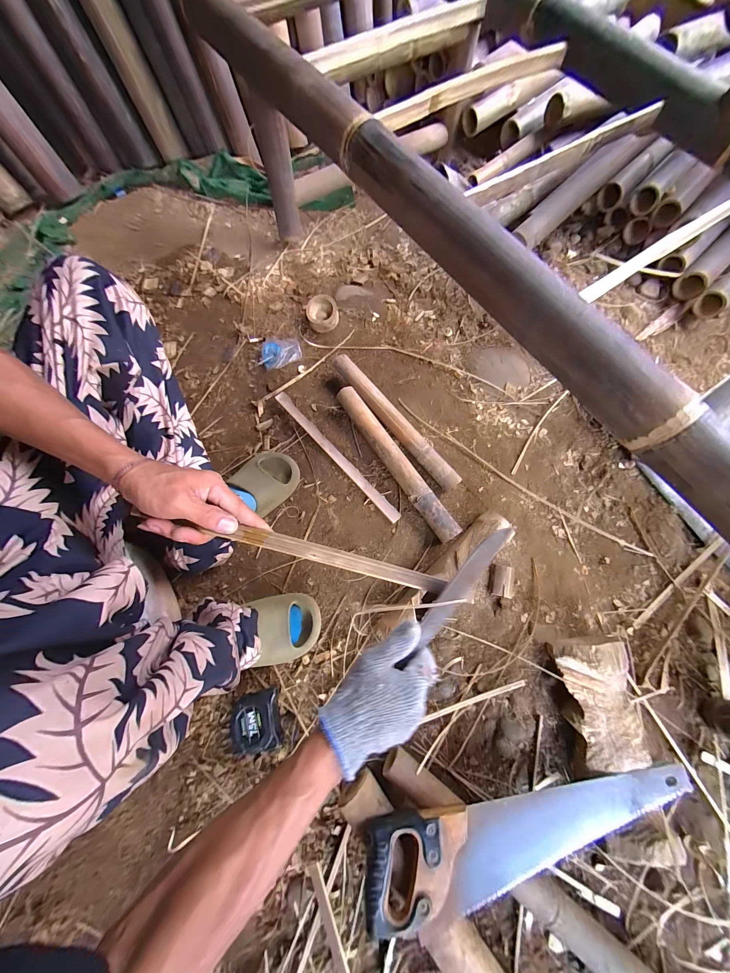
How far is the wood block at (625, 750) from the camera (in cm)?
49.5
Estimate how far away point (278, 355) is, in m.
0.717
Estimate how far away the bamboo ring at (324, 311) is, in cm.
76.4
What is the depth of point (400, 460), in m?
0.617
